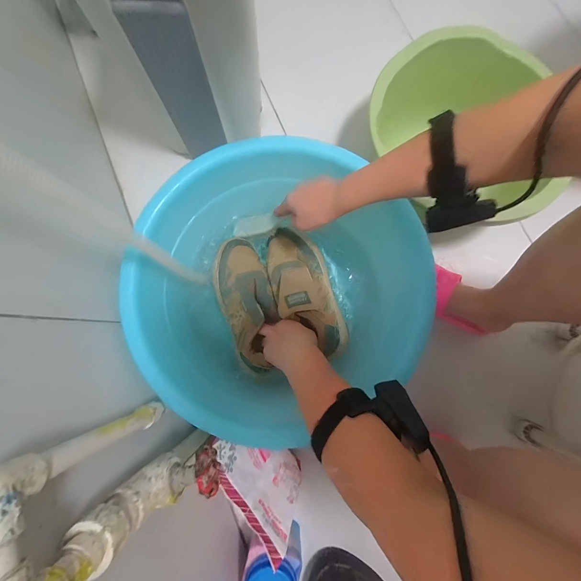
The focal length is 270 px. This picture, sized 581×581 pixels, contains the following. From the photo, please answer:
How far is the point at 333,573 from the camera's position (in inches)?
17.94

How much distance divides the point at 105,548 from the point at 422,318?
466 millimetres

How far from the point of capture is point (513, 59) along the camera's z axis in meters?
0.487

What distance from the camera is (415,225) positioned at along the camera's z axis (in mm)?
450

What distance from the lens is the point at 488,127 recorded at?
0.243 m

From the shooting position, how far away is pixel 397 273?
1.589ft

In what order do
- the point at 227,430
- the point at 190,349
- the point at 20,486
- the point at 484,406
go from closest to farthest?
the point at 20,486 < the point at 227,430 < the point at 190,349 < the point at 484,406

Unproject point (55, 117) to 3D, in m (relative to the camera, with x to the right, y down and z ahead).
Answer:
(-0.504, -0.372, 0.589)

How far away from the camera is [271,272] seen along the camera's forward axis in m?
0.533

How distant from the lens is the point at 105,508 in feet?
0.754

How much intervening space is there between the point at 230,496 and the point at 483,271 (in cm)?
68.9

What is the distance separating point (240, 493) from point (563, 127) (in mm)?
503

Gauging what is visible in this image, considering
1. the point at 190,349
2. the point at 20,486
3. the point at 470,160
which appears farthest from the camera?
the point at 190,349

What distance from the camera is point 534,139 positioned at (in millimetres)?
237

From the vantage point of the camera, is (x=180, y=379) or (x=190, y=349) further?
(x=190, y=349)

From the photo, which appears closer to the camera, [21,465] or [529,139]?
[21,465]

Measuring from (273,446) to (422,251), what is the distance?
37.8 centimetres

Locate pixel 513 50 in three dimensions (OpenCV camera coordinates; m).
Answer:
(0.396, -0.427, 0.489)

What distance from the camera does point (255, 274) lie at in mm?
522

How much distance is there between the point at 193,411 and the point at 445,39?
2.421 ft

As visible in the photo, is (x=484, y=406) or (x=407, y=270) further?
(x=484, y=406)

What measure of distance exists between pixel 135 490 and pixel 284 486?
0.241 m

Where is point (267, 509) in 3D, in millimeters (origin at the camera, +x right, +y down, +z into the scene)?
(-31, 292, 367)
